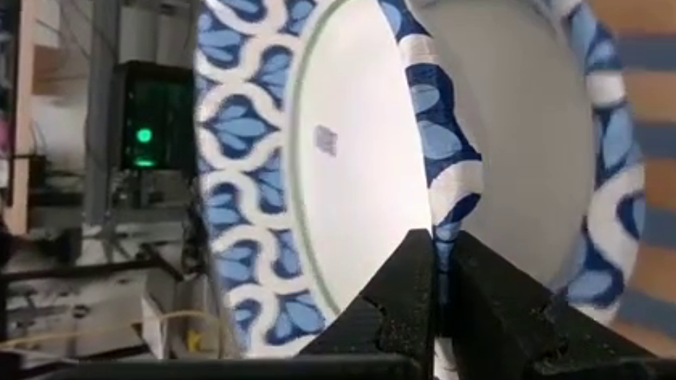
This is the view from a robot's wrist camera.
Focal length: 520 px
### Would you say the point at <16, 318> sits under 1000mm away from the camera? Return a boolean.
false

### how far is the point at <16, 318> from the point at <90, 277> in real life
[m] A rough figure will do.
0.37m

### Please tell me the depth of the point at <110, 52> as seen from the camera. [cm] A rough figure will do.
275cm

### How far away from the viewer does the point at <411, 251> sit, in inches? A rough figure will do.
4in

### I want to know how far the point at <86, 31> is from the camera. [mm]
2876mm

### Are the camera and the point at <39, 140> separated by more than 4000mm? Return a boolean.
false

